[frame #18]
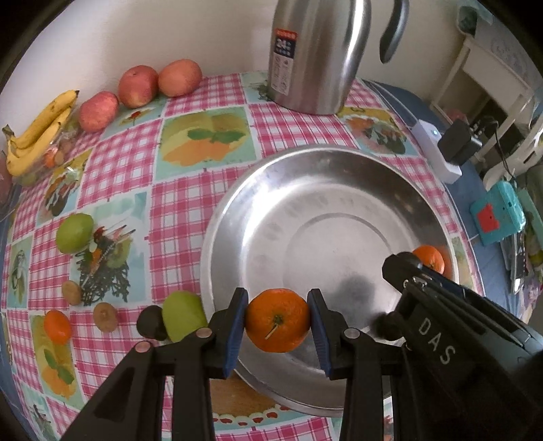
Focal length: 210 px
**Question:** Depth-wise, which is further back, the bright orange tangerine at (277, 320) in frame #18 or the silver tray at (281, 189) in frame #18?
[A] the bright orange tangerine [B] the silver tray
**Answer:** [B] the silver tray

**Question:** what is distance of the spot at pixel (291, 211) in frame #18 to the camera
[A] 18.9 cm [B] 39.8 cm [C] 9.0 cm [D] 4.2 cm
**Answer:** [A] 18.9 cm

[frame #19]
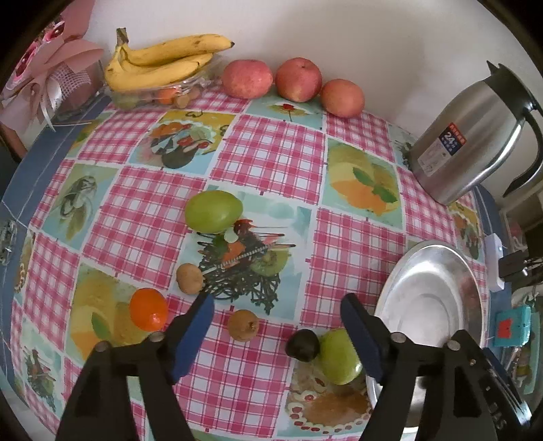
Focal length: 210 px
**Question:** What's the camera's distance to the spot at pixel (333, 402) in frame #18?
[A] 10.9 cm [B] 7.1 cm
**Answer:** [A] 10.9 cm

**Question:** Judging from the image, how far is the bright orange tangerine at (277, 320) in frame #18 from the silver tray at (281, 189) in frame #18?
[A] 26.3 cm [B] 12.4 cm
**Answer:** [B] 12.4 cm

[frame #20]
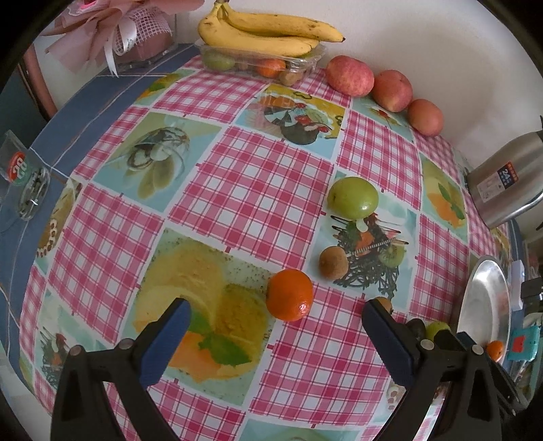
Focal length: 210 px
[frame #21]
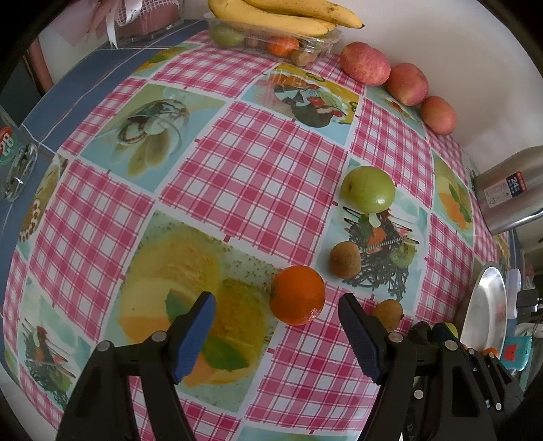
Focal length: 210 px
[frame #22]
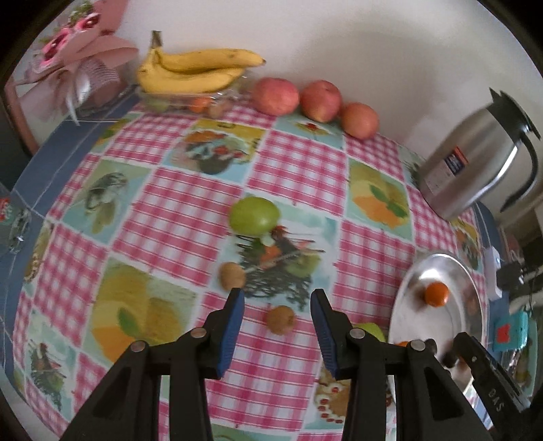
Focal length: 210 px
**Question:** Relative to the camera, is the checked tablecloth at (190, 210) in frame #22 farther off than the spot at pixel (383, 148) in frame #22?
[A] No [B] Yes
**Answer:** [A] No

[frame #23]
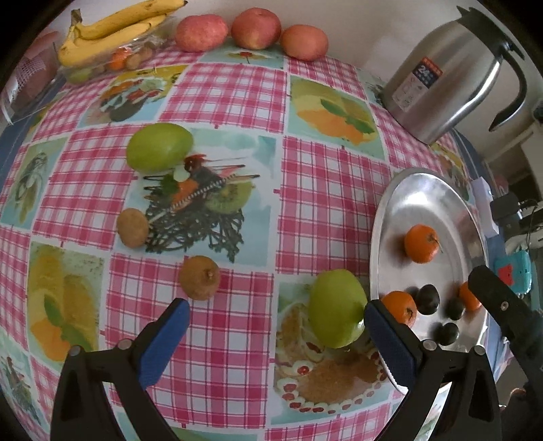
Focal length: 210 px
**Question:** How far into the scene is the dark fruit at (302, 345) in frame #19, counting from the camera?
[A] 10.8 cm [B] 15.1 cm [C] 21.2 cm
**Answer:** [B] 15.1 cm

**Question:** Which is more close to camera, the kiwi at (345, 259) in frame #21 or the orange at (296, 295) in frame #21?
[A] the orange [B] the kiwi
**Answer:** [A] the orange

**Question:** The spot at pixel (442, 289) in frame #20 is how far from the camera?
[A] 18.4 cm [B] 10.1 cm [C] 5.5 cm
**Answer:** [A] 18.4 cm

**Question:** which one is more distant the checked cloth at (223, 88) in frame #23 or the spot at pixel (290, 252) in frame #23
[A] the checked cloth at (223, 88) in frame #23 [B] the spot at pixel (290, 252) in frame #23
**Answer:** [A] the checked cloth at (223, 88) in frame #23

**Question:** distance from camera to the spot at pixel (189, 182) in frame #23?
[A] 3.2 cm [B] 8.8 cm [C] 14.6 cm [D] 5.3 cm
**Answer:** [C] 14.6 cm

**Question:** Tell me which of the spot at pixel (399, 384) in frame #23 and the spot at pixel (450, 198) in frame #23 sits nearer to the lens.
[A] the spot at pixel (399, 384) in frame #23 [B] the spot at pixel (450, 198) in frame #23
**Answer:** [A] the spot at pixel (399, 384) in frame #23

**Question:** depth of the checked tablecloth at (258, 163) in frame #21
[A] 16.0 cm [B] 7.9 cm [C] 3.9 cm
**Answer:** [A] 16.0 cm

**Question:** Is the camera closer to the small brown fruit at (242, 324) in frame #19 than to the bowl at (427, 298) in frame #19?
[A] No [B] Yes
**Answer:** [B] Yes

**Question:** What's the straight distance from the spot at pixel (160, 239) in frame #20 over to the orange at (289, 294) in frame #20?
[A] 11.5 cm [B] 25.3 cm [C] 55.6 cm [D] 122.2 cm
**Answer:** [A] 11.5 cm

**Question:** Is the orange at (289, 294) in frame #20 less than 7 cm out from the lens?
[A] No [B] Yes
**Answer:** [A] No

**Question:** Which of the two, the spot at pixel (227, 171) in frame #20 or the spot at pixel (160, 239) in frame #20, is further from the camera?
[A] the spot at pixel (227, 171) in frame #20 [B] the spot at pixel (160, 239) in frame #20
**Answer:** [A] the spot at pixel (227, 171) in frame #20

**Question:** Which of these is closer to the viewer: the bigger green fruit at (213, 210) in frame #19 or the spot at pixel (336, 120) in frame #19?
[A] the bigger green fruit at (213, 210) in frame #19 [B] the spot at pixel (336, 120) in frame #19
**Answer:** [A] the bigger green fruit at (213, 210) in frame #19

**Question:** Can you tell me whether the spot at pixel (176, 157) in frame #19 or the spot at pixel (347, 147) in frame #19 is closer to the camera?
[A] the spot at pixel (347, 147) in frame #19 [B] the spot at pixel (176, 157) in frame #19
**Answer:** [B] the spot at pixel (176, 157) in frame #19

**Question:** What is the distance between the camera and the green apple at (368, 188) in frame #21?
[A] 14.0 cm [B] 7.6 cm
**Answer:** [A] 14.0 cm

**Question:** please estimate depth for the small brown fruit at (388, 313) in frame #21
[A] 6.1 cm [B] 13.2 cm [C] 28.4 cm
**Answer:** [B] 13.2 cm

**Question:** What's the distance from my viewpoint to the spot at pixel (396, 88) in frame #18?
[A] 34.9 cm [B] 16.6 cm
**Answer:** [A] 34.9 cm

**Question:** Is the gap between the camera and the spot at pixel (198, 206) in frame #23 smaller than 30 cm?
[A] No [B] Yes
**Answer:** [B] Yes

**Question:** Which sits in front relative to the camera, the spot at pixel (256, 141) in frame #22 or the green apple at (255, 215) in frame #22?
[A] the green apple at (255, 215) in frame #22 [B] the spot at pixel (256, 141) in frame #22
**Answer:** [A] the green apple at (255, 215) in frame #22

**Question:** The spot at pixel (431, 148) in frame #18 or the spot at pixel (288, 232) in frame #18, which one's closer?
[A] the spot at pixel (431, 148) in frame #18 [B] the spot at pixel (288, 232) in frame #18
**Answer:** [B] the spot at pixel (288, 232) in frame #18

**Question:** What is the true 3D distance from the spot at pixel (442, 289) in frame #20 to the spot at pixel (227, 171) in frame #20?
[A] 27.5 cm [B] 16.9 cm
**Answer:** [A] 27.5 cm

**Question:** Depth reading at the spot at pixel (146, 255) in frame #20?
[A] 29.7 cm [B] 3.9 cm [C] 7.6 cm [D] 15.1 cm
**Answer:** [D] 15.1 cm

